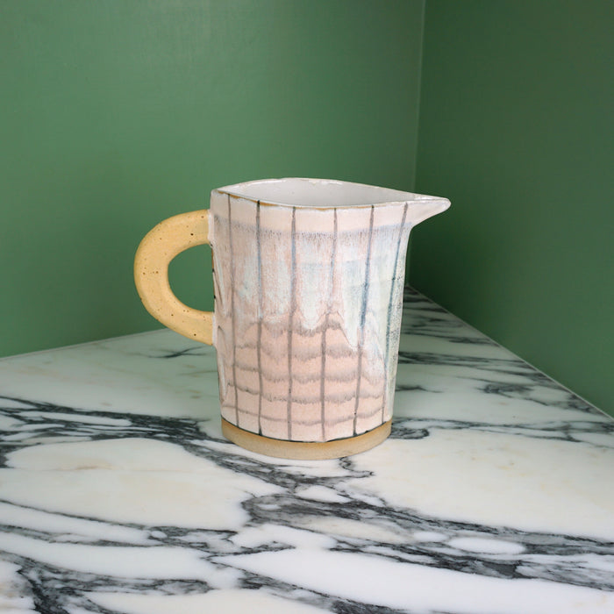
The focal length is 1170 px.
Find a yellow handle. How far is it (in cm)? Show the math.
Position in the image: (159, 273)
Endpoints: (169, 218), (176, 331)
Span in the image = sqrt((176 - 169)^2 + (331 - 218)^2) = 113 px
Actual span ≈ 6.2 cm
Distance from the camera = focal length * actual span / span in the image = 1170 * 6.2 / 113 = 64.2 cm
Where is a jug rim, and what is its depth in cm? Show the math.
Position in the image: (325, 182)
Endpoints: (213, 189), (448, 200)
Span in the image = sqrt((448 - 213)^2 + (200 - 189)^2) = 235 px
Actual span ≈ 13.3 cm
Distance from the camera = focal length * actual span / span in the image = 1170 * 13.3 / 235 = 66.2 cm
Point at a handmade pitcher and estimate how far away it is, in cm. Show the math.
Position in the image: (295, 307)
Endpoints: (274, 181), (324, 457)
Span in the image = sqrt((324 - 274)^2 + (457 - 181)^2) = 280 px
Actual span ≈ 14.9 cm
Distance from the camera = focal length * actual span / span in the image = 1170 * 14.9 / 280 = 62.3 cm
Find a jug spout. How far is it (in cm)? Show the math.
Position in the image: (424, 207)
Endpoints: (407, 212), (449, 201)
Span in the image = sqrt((449 - 407)^2 + (212 - 201)^2) = 43 px
Actual span ≈ 2.3 cm
Distance from the camera = focal length * actual span / span in the image = 1170 * 2.3 / 43 = 62.6 cm
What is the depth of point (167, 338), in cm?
80.5
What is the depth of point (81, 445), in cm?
64.6
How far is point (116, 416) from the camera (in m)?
0.682
